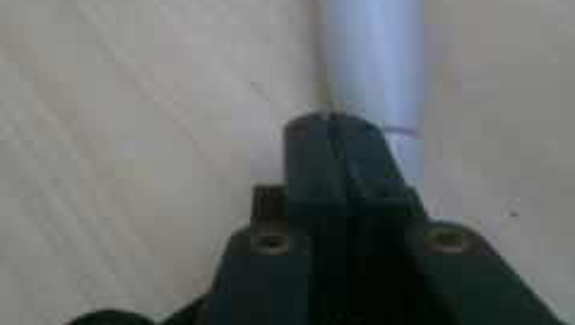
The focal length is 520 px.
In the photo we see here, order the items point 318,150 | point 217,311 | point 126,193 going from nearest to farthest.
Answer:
1. point 217,311
2. point 318,150
3. point 126,193

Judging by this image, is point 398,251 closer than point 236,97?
Yes

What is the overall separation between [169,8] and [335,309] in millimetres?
93

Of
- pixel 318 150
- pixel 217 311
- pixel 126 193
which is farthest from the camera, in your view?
pixel 126 193

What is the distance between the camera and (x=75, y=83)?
0.13 metres

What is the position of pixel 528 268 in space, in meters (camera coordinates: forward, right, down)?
(0.121, 0.054, 0.024)

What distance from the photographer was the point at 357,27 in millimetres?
125

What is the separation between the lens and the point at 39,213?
0.12m

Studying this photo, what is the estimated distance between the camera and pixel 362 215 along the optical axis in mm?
75

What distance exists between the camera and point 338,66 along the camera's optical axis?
0.13 meters

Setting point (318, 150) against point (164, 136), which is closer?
point (318, 150)

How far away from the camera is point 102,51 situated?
5.13 inches

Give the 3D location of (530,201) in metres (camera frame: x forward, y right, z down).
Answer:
(0.126, 0.058, 0.009)

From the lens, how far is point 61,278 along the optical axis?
4.51 inches

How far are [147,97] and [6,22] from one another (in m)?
0.04

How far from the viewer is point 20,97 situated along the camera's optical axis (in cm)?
12.6

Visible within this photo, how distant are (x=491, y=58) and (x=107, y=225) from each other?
0.10 meters

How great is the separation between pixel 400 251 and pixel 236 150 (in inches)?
2.37

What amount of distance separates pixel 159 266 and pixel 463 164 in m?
0.07

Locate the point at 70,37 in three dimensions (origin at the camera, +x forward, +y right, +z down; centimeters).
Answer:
(13.1, -5.6, -3.2)

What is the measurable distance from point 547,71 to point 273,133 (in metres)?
0.07

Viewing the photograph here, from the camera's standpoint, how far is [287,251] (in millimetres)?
69

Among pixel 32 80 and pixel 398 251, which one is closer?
pixel 398 251
